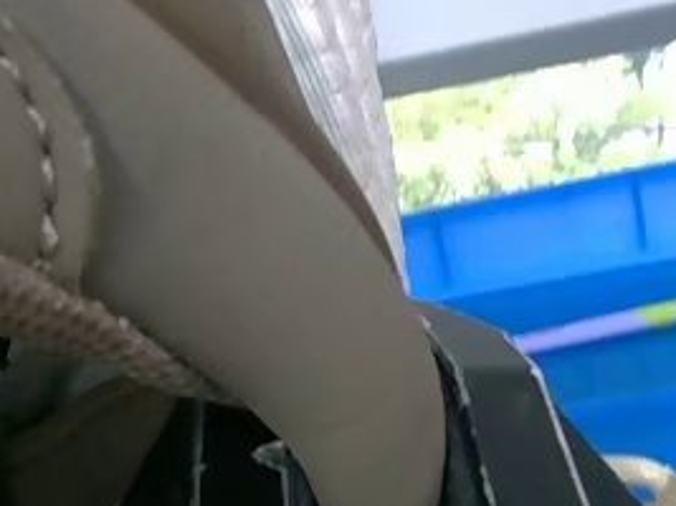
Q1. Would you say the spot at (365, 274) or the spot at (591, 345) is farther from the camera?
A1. spot at (591, 345)

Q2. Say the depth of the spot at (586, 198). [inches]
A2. 22.1

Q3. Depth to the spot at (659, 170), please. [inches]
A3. 21.7

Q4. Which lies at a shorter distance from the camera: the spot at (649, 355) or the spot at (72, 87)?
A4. spot at (72, 87)

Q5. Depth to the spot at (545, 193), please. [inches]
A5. 22.1

